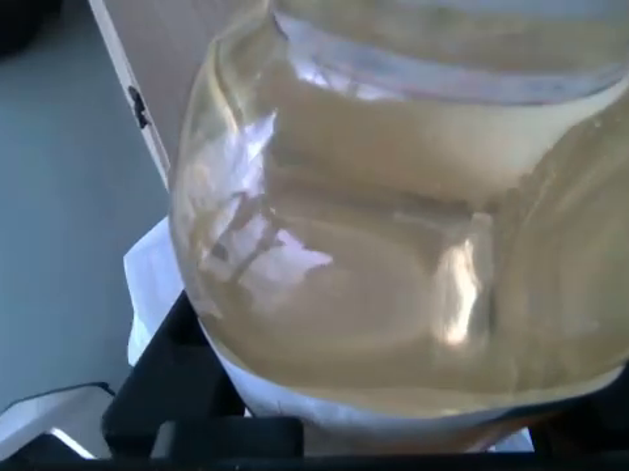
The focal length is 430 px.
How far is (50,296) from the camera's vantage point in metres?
1.069

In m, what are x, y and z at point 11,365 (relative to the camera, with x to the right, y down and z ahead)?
(-0.685, 0.295, 0.982)

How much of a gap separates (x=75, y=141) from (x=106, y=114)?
13.7 centimetres

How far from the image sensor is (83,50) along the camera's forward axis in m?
1.513

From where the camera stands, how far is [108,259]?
3.707 feet

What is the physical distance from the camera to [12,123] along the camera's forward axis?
1.324 meters

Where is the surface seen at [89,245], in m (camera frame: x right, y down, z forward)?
(-0.594, 0.025, 1.145)

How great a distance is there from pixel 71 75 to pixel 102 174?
45.2 centimetres

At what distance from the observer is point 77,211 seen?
1.194m

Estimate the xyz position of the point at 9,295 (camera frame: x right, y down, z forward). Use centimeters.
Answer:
(-74.4, 14.6, 106.1)

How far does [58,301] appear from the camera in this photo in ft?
3.487

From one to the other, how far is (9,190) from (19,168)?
3.11 inches

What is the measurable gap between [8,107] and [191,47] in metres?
1.179

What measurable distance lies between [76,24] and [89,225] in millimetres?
895

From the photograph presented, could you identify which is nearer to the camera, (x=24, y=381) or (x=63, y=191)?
(x=24, y=381)

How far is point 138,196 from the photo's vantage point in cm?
123.3

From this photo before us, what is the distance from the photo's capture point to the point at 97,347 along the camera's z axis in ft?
3.341

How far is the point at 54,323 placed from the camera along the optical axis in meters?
1.036

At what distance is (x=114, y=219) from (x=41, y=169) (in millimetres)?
286
